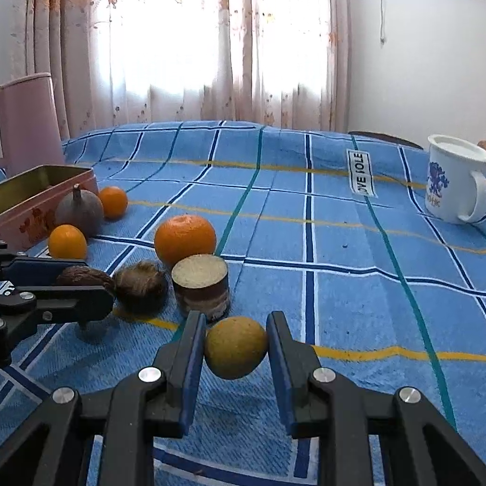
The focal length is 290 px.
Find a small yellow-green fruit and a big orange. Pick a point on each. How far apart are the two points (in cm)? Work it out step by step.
Small yellow-green fruit: pixel (235, 347), depth ≈ 10.4 cm
Big orange: pixel (186, 239), depth ≈ 20.5 cm
Offset in the image plane ≈ 5.5 cm
Depth offset = 20.5 − 10.4 = 10.1 cm
Distance = √(offset in the image plane² + depth offset²) = √(5.5² + 10.1²) = 11.5 cm
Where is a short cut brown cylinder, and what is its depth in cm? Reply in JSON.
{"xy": [202, 286], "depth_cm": 16.0}
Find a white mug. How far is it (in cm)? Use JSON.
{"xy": [454, 180], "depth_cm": 26.7}
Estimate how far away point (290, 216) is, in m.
0.294
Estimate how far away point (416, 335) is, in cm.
14.6
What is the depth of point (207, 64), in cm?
129.4
